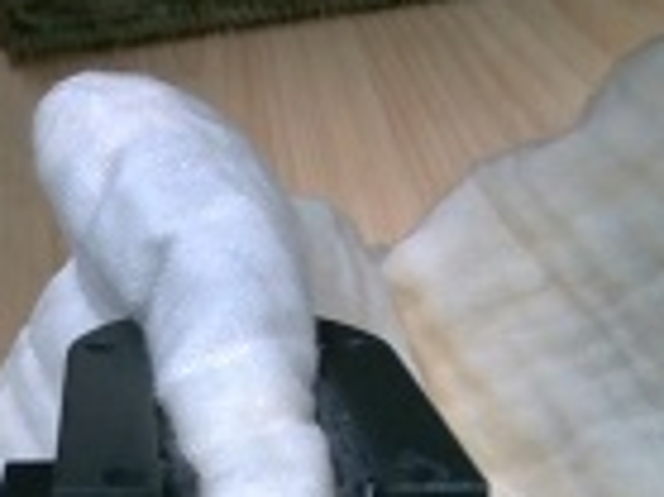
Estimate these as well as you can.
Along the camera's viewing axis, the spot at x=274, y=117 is 283 mm out.
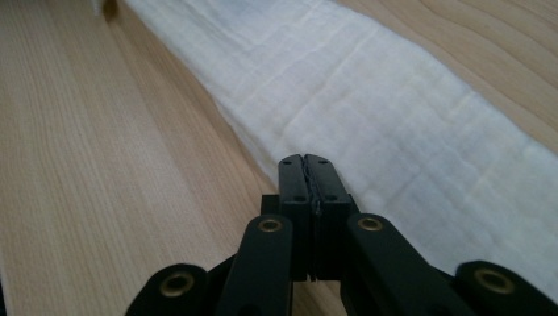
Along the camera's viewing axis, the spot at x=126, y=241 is 115 mm out.
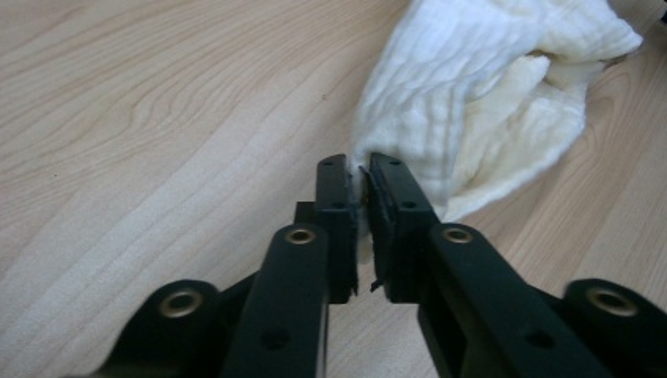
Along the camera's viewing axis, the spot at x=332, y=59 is 199 mm out.
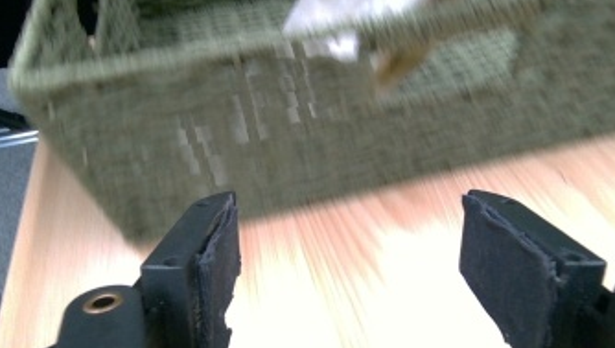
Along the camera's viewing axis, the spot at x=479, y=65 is 333 mm out.
